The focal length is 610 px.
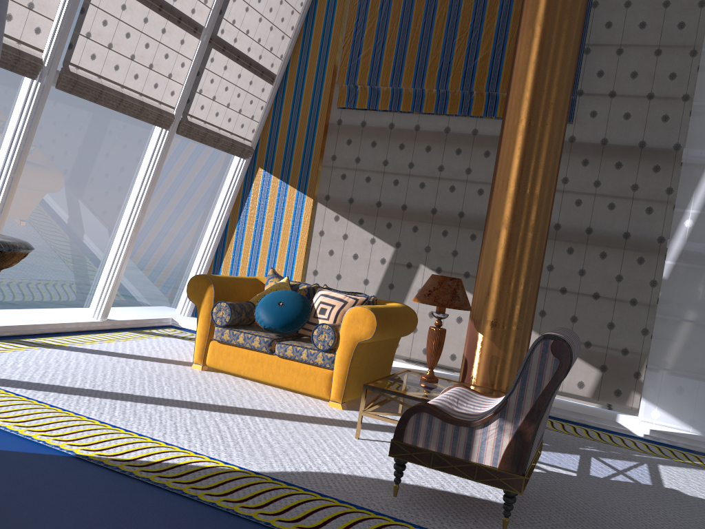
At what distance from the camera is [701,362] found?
18.3ft

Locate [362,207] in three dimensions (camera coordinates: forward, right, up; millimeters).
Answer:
(7060, -37, 732)

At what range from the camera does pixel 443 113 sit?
669cm

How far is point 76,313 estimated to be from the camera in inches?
492

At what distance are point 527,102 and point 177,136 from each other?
92.3 feet

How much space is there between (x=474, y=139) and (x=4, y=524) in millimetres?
5534

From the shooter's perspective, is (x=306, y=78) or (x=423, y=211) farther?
(x=306, y=78)

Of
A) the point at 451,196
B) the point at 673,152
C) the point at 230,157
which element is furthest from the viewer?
the point at 230,157

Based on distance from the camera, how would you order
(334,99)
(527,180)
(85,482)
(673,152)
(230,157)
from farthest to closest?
(230,157) → (334,99) → (673,152) → (527,180) → (85,482)

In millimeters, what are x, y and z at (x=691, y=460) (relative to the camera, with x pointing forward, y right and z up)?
(4912, 2622, -1523)

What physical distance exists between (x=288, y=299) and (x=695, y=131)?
4053 mm

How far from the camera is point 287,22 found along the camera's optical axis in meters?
7.18

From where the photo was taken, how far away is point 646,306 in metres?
5.91

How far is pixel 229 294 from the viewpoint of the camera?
542cm

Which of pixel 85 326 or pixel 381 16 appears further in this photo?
pixel 381 16

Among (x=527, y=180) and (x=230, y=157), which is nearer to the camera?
(x=527, y=180)

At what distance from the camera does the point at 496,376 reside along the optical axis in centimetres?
464

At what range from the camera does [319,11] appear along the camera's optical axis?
7334 millimetres

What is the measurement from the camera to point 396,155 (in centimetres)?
693

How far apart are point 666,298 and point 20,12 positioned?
19.3 ft

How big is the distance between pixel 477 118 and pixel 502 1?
1220 millimetres

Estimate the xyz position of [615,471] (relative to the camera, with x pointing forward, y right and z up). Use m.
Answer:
(4.25, 1.74, -1.39)

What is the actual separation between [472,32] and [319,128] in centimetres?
204
